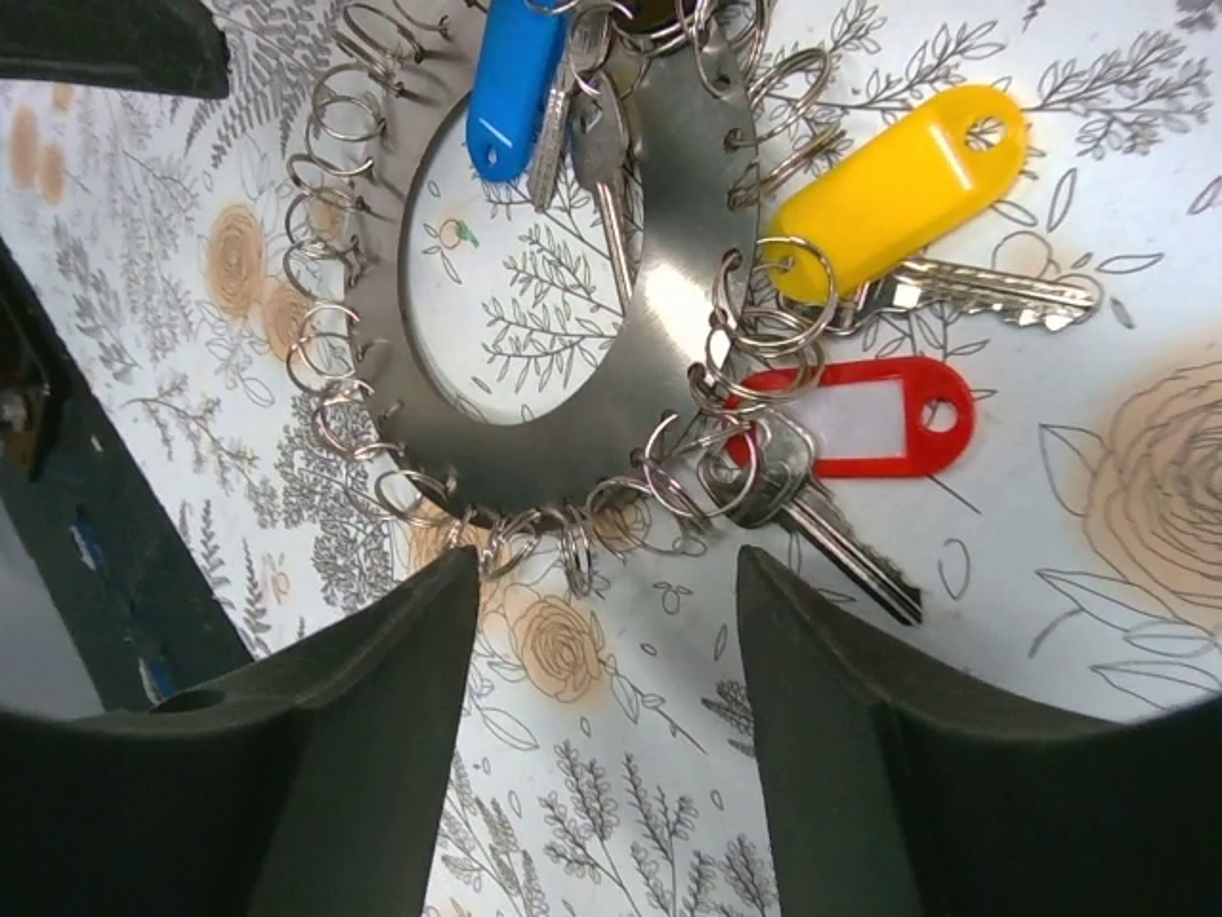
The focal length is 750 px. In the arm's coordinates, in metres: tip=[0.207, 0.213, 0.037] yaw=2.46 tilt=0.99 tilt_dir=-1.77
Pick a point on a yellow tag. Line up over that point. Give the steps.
Yellow tag: pixel (913, 182)
Spot straight below the gripper: (669, 548)
Error right in the picture ≈ 0.053 m
Error up in the picture ≈ 0.069 m
Picture right, in the arm's axes = (cos(yaw), sin(yaw)) = (cos(2.46), sin(2.46)) = (-0.777, 0.630)
Picture up, in the arm's axes = (-sin(yaw), cos(yaw)) = (-0.630, -0.777)
Move = error right * picture right + error up * picture up = 0.053 * (-0.777, 0.630) + 0.069 * (-0.630, -0.777) = (-0.085, -0.020) m
Target = tip + move = (0.207, 0.213) + (-0.085, -0.020) = (0.122, 0.193) m
Distance to move = sqrt((-0.085)^2 + (-0.020)^2) = 0.087 m
Lined up already (within 0.02 m)? 0.087 >= 0.02, so no
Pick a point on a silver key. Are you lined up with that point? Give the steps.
Silver key: pixel (587, 46)
Spot straight below the gripper: (669, 548)
Error right in the picture ≈ -0.014 m
Error up in the picture ≈ 0.111 m
Picture right, in the arm's axes = (cos(yaw), sin(yaw)) = (cos(2.46), sin(2.46)) = (-0.777, 0.630)
Picture up, in the arm's axes = (-sin(yaw), cos(yaw)) = (-0.630, -0.777)
Move = error right * picture right + error up * picture up = -0.014 * (-0.777, 0.630) + 0.111 * (-0.630, -0.777) = (-0.059, -0.095) m
Target = tip + move = (0.207, 0.213) + (-0.059, -0.095) = (0.148, 0.118) m
Distance to move = sqrt((-0.059)^2 + (-0.095)^2) = 0.112 m
Lined up (within 0.02 m)? 0.112 >= 0.02, so no
